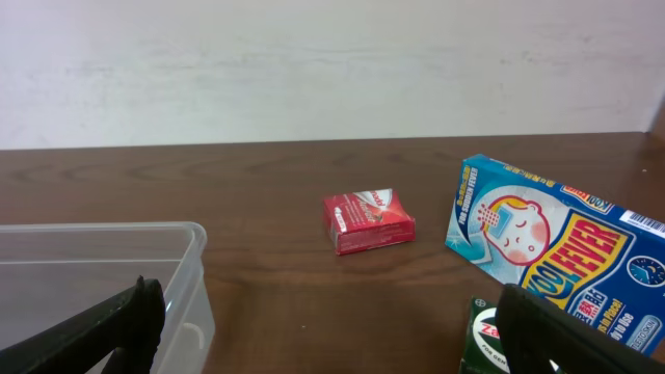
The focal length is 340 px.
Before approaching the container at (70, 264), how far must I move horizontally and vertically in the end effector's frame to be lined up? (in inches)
Move 8.3in left and 3.9in down.
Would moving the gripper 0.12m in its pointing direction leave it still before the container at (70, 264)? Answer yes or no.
Yes.
